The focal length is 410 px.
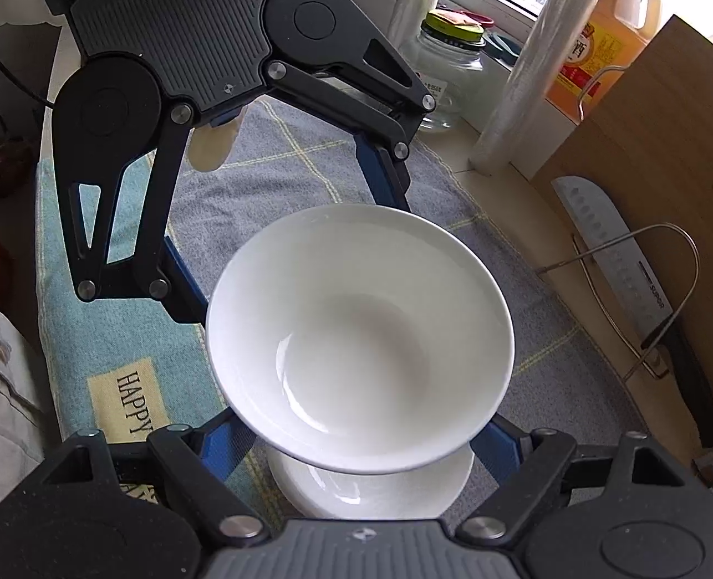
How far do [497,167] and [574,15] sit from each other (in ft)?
0.699

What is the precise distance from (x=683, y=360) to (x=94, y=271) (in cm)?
40.8

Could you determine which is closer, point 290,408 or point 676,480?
point 676,480

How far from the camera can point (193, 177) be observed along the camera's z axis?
0.366 metres

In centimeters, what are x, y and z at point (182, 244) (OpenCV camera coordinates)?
(-14.5, -3.9, 32.4)

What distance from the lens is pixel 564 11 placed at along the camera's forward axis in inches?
11.70

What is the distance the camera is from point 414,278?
0.523 ft

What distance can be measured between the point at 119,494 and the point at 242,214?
1.057ft

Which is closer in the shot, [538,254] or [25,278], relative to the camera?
[538,254]

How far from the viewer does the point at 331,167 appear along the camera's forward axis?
0.417m

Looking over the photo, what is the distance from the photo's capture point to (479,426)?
117 mm

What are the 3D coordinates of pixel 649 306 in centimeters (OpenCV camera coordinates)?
(26.1, 1.1, 30.2)

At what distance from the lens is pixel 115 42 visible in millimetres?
104

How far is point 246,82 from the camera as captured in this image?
0.436 feet

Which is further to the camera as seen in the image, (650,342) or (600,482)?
(650,342)

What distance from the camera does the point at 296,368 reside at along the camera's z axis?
15.5 cm

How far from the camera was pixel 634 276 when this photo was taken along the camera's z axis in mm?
311

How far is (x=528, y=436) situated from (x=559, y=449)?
0.016 m

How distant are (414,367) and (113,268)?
0.118m

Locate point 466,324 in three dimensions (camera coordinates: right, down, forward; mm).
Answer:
(40, 13, 147)

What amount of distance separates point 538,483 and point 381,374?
0.091 m

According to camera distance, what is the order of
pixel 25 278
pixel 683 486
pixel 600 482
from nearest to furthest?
1. pixel 683 486
2. pixel 600 482
3. pixel 25 278

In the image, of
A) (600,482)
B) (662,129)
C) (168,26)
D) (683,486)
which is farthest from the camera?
(662,129)
